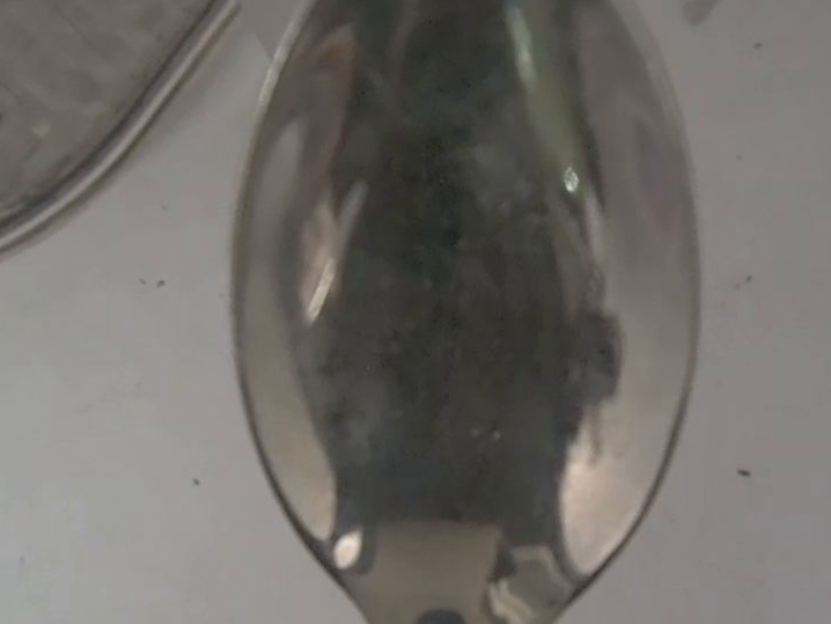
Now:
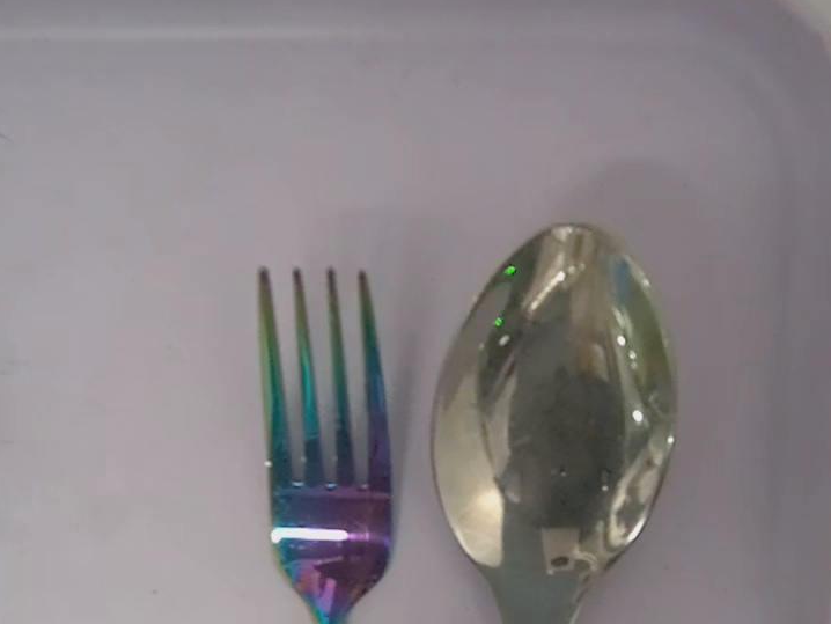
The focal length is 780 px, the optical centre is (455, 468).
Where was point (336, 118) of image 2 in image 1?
out of view
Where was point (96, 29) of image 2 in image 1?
out of view
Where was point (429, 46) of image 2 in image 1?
out of view
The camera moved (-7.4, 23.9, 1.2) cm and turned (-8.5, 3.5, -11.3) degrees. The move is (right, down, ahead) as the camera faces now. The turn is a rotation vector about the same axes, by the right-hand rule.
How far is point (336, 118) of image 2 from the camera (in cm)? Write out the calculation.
Same point in image 1: out of view, so can't triangulate
Depth ~ 13.9 cm
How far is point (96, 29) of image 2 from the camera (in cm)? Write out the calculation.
Same point in image 1: out of view, so can't triangulate
Depth ~ 13.9 cm
